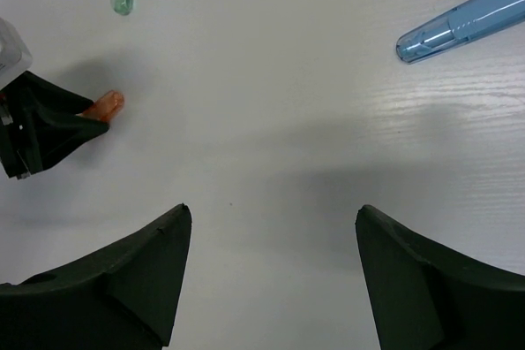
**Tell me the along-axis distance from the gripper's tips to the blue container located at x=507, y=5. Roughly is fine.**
Roughly 0.13 m.

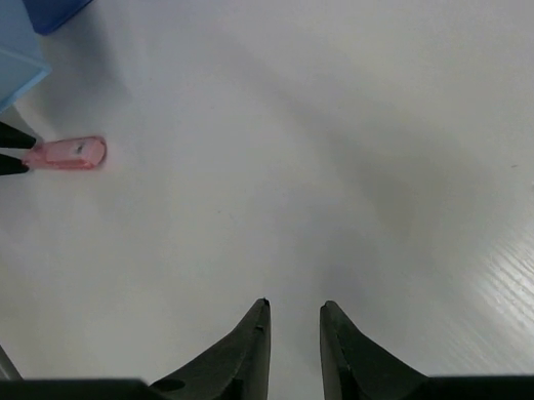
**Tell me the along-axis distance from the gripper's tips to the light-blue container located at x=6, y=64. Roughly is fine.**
Roughly 0.13 m.

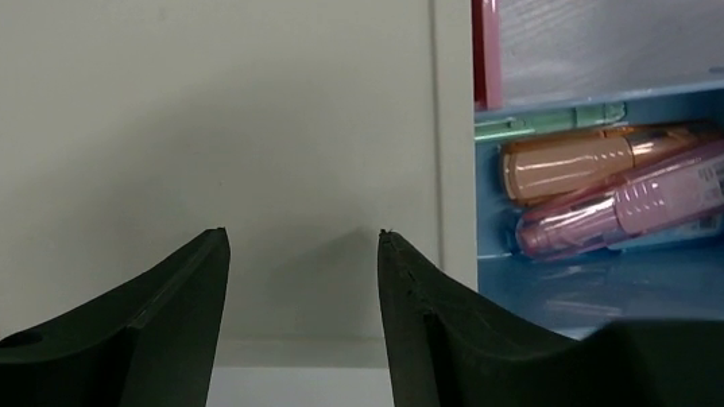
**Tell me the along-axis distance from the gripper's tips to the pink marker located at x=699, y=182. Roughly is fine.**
Roughly 0.04 m.

